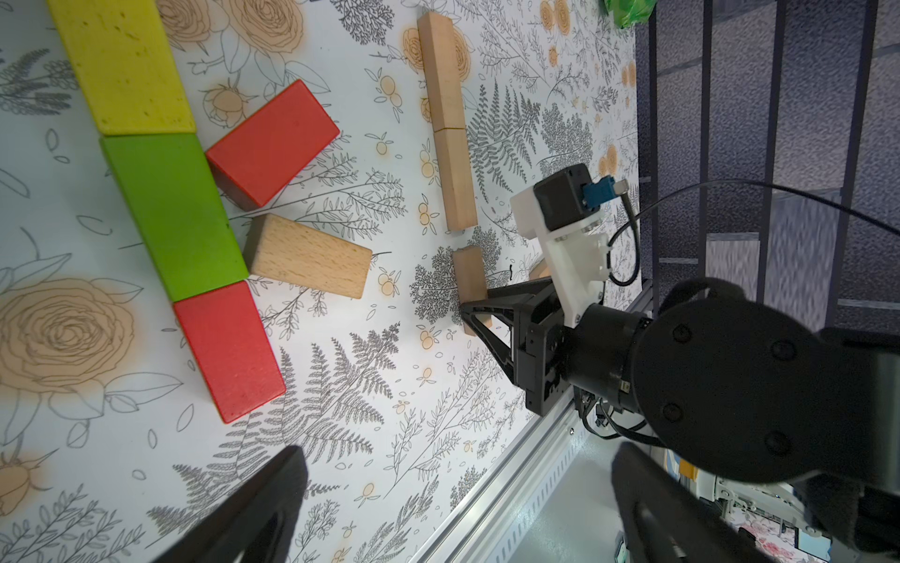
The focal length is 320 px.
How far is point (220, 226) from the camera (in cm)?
13.9
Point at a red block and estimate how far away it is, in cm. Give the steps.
Pixel: (220, 321)
Edges: (208, 291), (258, 406)
Apparent size = √((258 − 208)² + (406 − 291)²) = 125 px
Real size ≈ 5.6 cm
Depth = focal length × real size ÷ apparent size = 320 × 5.6 ÷ 125 = 14.3 cm
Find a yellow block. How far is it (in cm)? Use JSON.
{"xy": [110, 32], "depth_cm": 11.3}
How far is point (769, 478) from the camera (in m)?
0.10
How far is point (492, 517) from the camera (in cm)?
34.4
